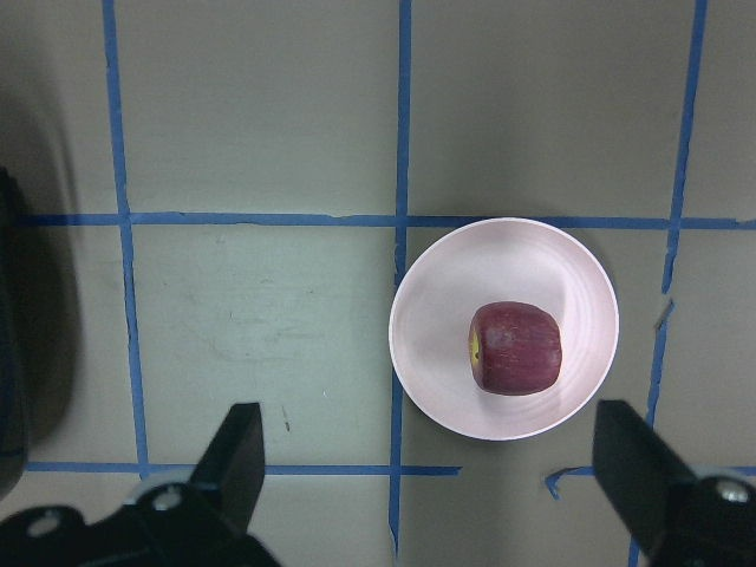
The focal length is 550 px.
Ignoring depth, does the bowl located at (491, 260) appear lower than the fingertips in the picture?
No.
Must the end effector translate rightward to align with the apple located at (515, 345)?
yes
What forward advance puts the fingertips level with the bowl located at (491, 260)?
Looks like 0.331 meters.
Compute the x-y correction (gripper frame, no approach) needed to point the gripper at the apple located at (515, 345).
Go 0.079 meters right and 0.063 meters down.
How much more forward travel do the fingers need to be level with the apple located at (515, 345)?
About 0.253 meters, forward only.
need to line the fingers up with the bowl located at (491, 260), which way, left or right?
I'd say right.
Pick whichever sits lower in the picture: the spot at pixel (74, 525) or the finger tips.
The spot at pixel (74, 525) is lower in the picture.
